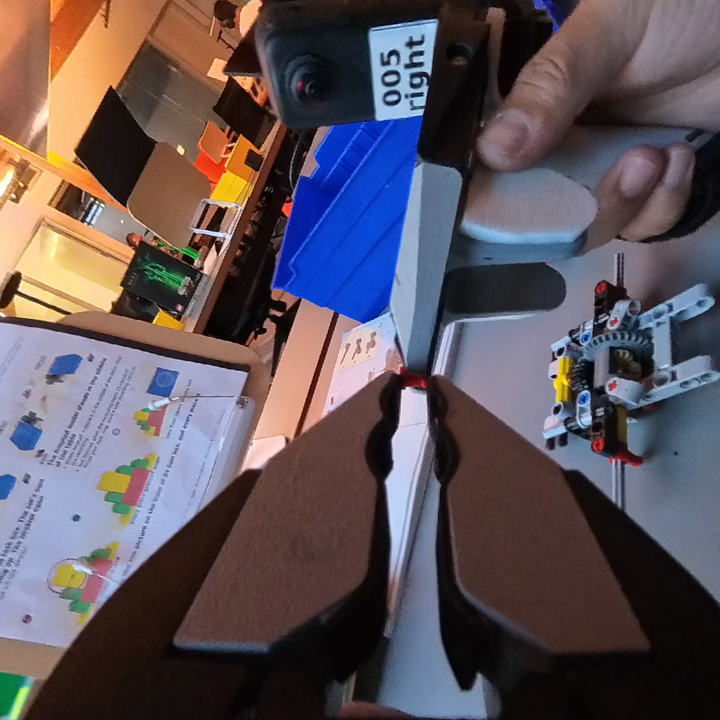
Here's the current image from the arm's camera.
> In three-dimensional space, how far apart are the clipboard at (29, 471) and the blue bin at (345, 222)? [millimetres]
371 mm.
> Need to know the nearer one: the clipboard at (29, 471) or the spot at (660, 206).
The spot at (660, 206).
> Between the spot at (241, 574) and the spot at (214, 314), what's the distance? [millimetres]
1928 mm.
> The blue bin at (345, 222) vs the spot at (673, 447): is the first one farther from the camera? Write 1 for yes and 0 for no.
1
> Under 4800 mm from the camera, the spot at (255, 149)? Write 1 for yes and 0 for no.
1
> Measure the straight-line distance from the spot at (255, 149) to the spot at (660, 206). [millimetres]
2331 mm.
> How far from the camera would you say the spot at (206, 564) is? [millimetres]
75 mm.
